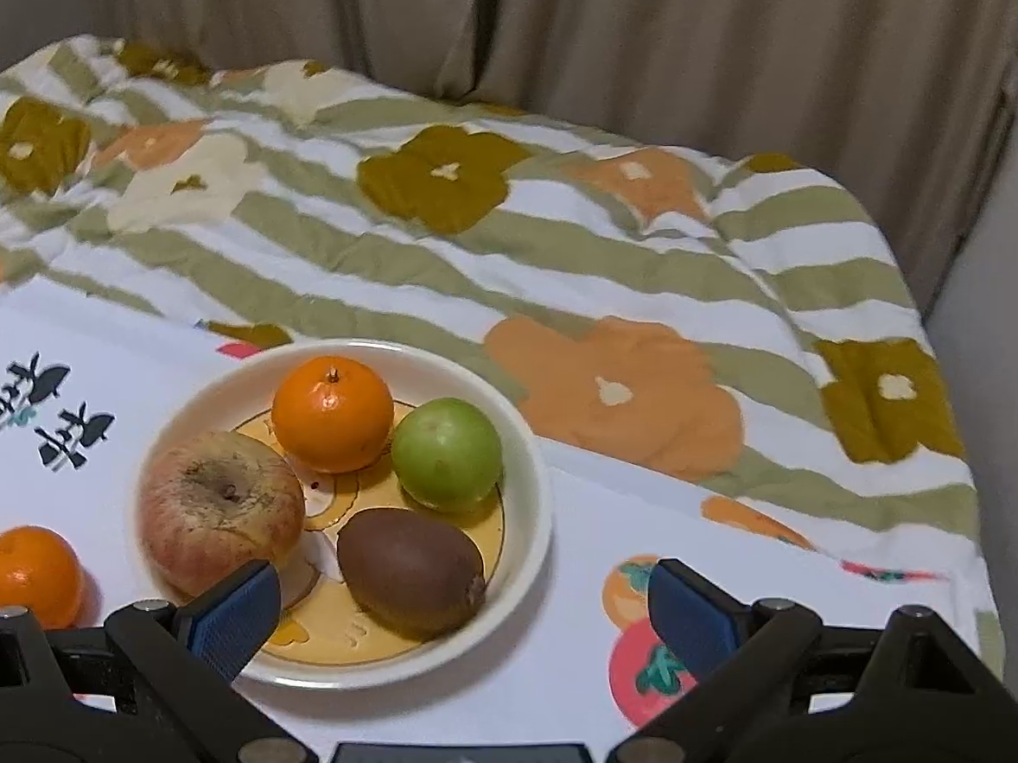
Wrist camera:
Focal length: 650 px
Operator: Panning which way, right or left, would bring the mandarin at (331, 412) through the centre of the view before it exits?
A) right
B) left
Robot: B
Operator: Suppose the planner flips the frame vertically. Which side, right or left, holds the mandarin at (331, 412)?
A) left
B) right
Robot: A
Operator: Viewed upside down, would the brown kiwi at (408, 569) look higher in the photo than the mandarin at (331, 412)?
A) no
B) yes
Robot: B
